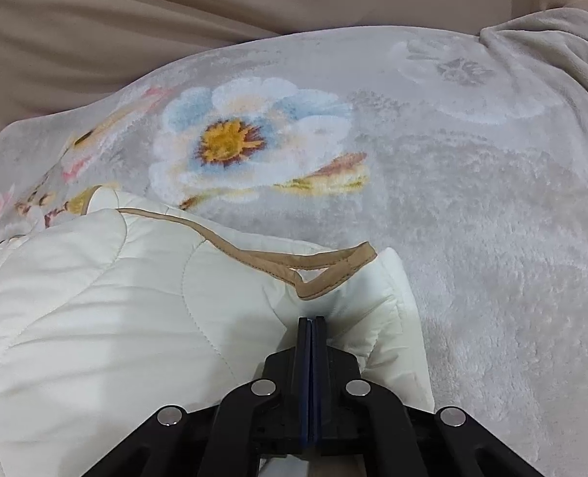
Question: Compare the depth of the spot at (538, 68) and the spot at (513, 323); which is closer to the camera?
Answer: The spot at (513, 323)

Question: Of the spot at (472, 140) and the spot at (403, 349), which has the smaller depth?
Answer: The spot at (403, 349)

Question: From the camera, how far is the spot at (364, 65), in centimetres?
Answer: 28.1 cm

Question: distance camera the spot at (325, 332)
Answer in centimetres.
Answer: 10.6 cm

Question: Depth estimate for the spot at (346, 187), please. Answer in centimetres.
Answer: 19.7 cm

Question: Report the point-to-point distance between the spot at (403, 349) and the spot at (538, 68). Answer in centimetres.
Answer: 38.8 cm

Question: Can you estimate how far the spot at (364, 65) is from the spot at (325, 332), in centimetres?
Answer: 29.1 cm

